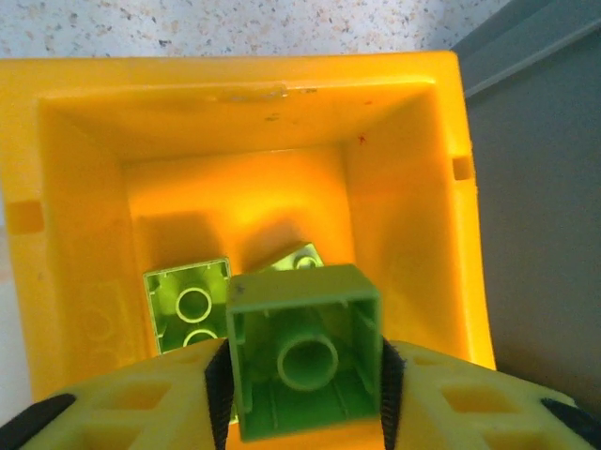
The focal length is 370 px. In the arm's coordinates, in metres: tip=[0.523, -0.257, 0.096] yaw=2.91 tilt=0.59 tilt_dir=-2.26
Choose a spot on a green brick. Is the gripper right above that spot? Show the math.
Green brick: at (305, 319)
Where the gripper would land: (305, 358)
Offset right in the picture: about -0.002 m
Offset up in the picture: about 0.011 m
Picture right, in the arm's axes = (cos(yaw), sin(yaw)) = (cos(2.91), sin(2.91)) = (-0.973, 0.230)
Picture up, in the arm's axes = (-sin(yaw), cos(yaw)) = (-0.230, -0.973)
Move = offset right * picture right + offset up * picture up = -0.002 * (-0.973, 0.230) + 0.011 * (-0.230, -0.973) = (-0.001, -0.011) m
New position = tip + move = (0.523, -0.257) + (-0.001, -0.011) = (0.522, -0.268) m
Length of the move = sqrt((-0.001)^2 + (-0.011)^2) = 0.011 m
Lined up (within 0.02 m)? 0.011 < 0.02, so yes
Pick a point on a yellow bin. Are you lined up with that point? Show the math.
Yellow bin: at (404, 187)
Where the gripper would land: (305, 358)
Offset right in the picture: about 0.041 m
Offset up in the picture: about 0.049 m
Picture right, in the arm's axes = (cos(yaw), sin(yaw)) = (cos(2.91), sin(2.91)) = (-0.973, 0.230)
Picture up, in the arm's axes = (-sin(yaw), cos(yaw)) = (-0.230, -0.973)
Move = offset right * picture right + offset up * picture up = 0.041 * (-0.973, 0.230) + 0.049 * (-0.230, -0.973) = (-0.051, -0.038) m
New position = tip + move = (0.523, -0.257) + (-0.051, -0.038) = (0.472, -0.295) m
Length of the move = sqrt((-0.051)^2 + (-0.038)^2) = 0.064 m
Lined up (within 0.02 m)? 0.064 >= 0.02, so no
